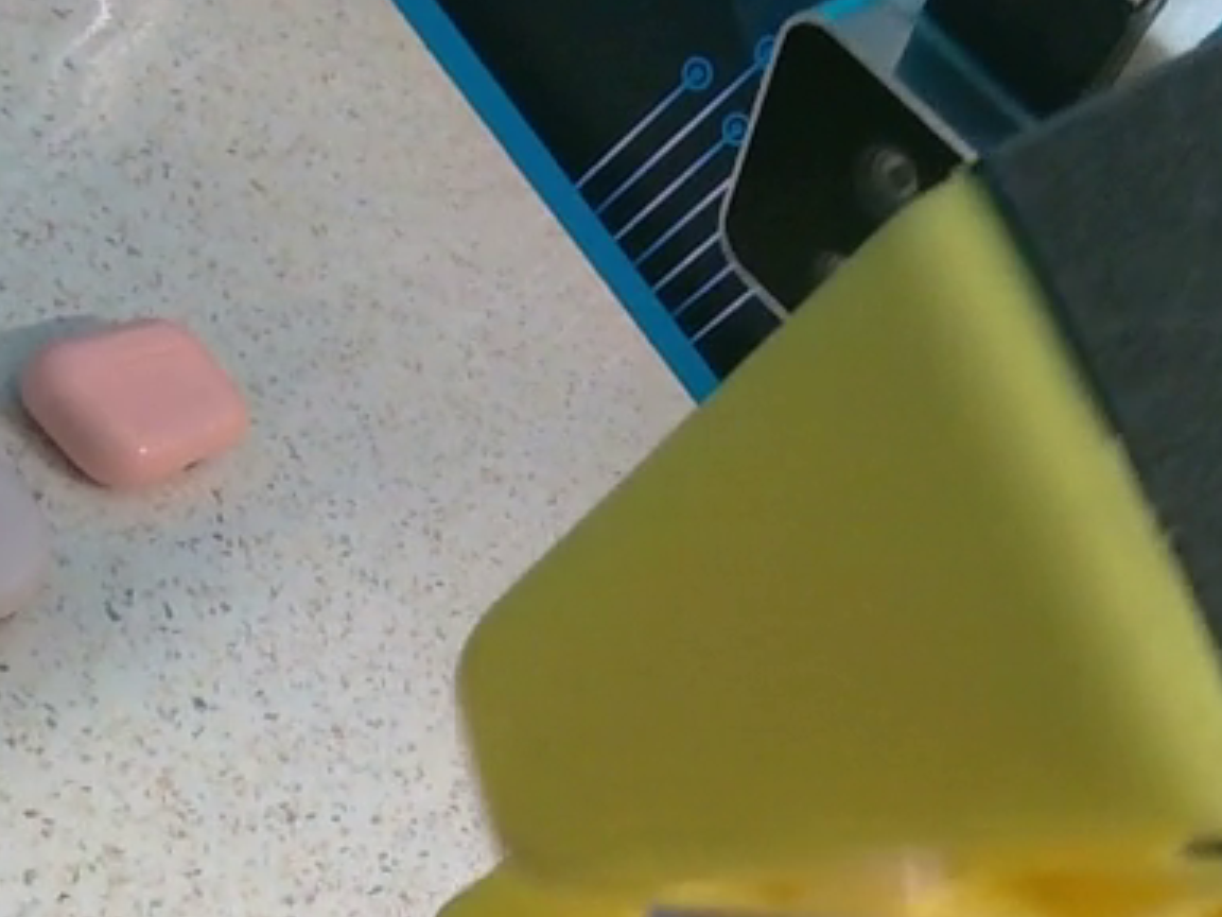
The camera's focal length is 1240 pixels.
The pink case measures 52 millimetres across.
